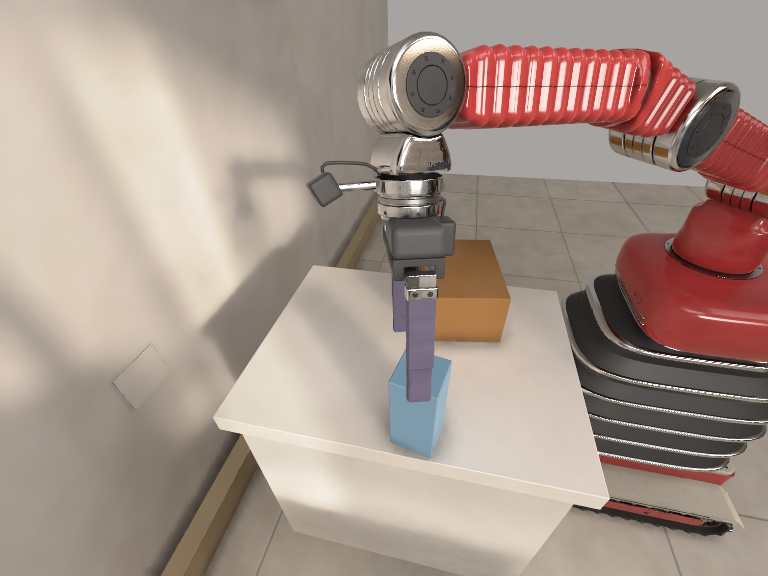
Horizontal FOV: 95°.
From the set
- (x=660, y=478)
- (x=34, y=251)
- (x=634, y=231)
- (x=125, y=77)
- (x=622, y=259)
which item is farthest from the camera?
(x=634, y=231)

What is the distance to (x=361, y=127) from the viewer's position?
7.788ft

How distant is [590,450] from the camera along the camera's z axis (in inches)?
21.75

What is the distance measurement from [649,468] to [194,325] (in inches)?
56.45

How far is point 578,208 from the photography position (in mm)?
2824

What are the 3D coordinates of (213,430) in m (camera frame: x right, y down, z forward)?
(-0.565, 0.472, 1.161)

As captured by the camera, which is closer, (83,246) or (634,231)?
(83,246)

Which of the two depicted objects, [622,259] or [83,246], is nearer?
[83,246]

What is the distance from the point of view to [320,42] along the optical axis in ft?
5.298

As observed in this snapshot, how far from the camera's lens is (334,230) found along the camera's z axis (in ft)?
6.834

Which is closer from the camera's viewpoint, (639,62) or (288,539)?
(639,62)

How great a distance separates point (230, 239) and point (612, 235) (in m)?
2.518

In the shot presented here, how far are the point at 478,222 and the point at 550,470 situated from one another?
2.341 m

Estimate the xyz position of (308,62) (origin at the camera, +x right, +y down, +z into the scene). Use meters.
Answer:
(-0.328, -0.980, 1.522)

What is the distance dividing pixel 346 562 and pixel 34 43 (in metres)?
1.393

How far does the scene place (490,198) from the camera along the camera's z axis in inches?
118.83

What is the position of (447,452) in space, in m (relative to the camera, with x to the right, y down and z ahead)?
(0.101, 0.261, 0.556)

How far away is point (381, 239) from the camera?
8.295 feet

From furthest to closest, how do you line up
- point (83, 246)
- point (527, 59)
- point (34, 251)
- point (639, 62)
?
1. point (83, 246)
2. point (34, 251)
3. point (639, 62)
4. point (527, 59)

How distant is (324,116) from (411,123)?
1.670 m

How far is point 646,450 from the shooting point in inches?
39.41

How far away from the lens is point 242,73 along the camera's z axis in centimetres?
110.0

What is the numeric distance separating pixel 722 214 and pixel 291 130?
1.390 metres
